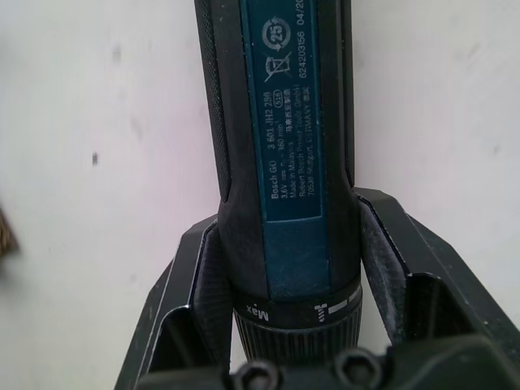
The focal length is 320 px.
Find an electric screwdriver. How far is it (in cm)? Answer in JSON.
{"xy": [277, 56], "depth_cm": 6.4}
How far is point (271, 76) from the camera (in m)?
0.065
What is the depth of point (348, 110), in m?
0.071
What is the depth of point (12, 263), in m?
0.113
